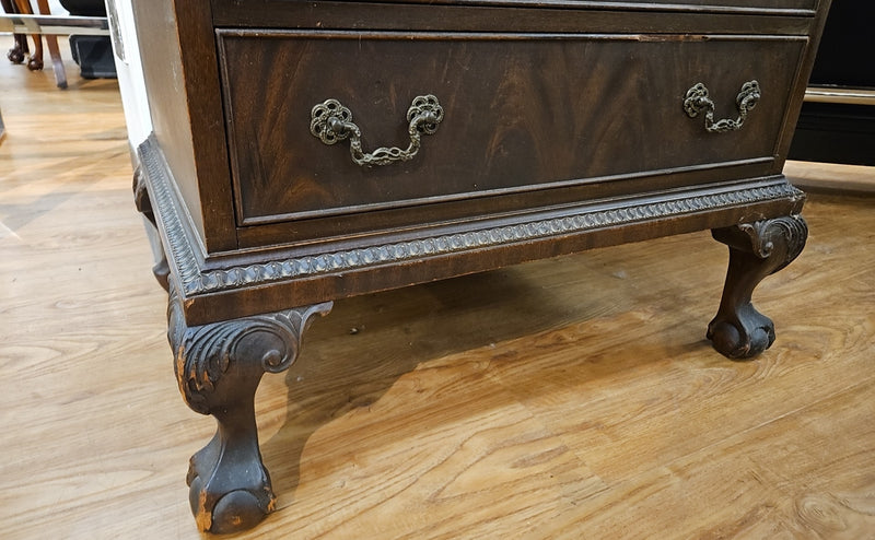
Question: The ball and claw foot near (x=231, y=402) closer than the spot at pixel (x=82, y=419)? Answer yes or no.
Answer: yes

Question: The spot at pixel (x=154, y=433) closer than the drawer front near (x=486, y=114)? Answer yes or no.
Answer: no

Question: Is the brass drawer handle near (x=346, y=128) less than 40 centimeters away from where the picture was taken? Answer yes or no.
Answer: no

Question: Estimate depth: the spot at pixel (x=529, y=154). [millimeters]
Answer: approx. 916 millimeters

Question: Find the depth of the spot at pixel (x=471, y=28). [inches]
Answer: approx. 32.3 inches

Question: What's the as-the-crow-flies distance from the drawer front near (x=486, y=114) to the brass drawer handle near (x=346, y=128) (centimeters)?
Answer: approx. 16.2 centimeters

